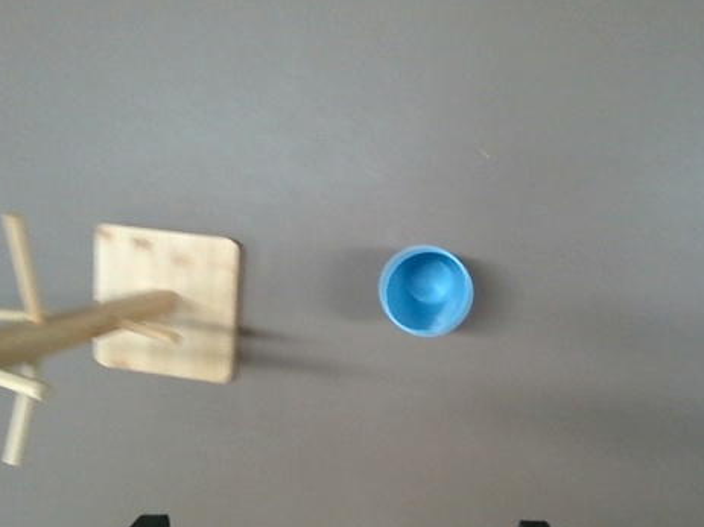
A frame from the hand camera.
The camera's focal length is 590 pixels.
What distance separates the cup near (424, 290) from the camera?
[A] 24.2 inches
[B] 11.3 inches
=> A
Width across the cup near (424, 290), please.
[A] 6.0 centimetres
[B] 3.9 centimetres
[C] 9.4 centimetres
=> C
